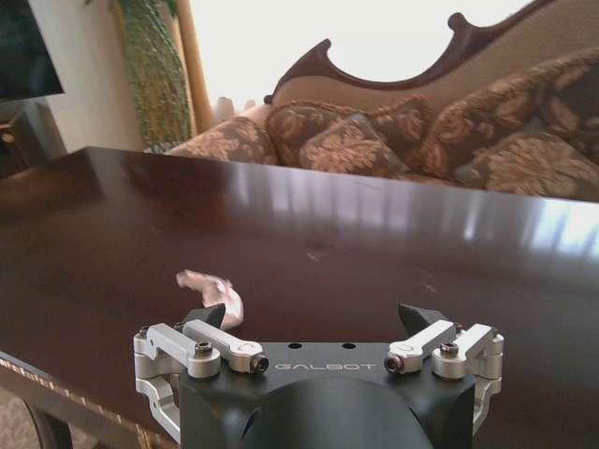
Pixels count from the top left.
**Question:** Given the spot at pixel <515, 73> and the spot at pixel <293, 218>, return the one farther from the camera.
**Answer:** The spot at pixel <515, 73>, I'd say.

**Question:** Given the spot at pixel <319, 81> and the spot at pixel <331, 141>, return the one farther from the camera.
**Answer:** The spot at pixel <319, 81>, I'd say.

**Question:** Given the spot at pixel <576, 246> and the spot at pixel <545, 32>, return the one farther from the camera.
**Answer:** The spot at pixel <545, 32>, I'd say.

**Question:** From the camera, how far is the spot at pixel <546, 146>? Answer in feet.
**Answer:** It's 3.9 feet away.

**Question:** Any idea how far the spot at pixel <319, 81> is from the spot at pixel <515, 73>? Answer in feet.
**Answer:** It comes to 2.6 feet.

